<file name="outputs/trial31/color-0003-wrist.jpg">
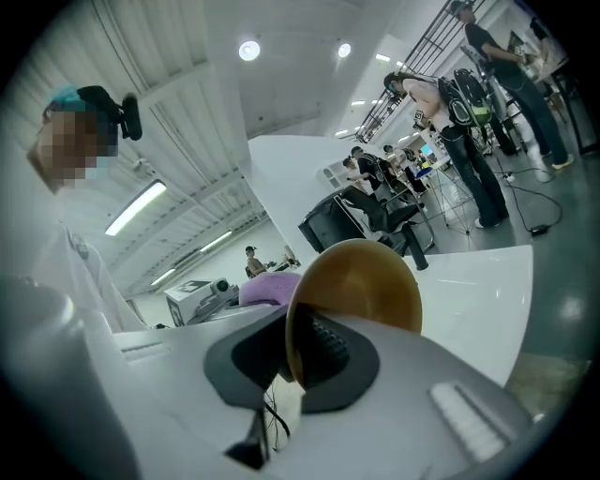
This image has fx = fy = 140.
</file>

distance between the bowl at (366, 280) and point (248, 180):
8 feet
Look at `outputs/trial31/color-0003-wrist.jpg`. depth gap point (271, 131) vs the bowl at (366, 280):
17 feet
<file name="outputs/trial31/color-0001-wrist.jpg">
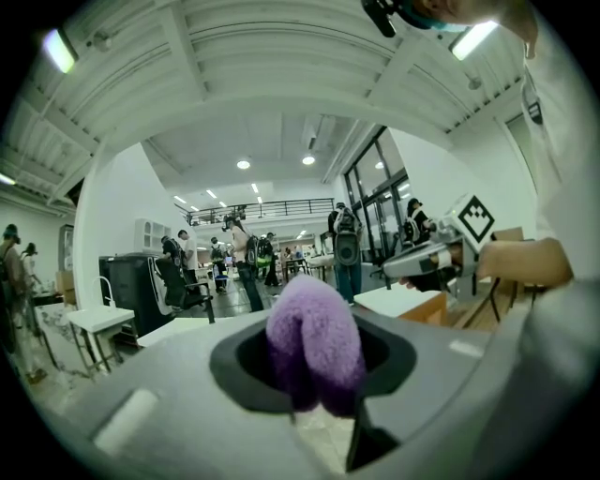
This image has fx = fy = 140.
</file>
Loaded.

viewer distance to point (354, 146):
15 feet
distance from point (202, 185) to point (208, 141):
10 feet
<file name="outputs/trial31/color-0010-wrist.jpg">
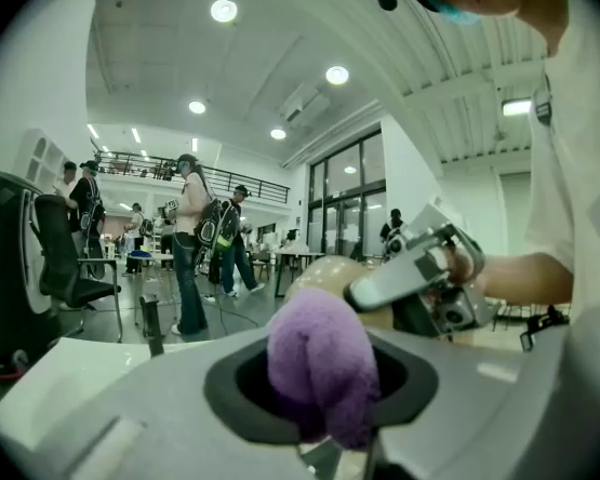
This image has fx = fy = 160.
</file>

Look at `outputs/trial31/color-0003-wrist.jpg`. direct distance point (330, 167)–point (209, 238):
13 feet
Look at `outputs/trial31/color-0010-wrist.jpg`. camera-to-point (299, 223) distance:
21 feet
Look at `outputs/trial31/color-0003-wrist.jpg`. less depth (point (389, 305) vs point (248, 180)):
Point (389, 305)
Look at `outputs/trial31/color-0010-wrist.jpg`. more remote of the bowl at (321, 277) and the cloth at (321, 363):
The bowl
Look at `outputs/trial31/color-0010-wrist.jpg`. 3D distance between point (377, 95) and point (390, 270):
6 feet
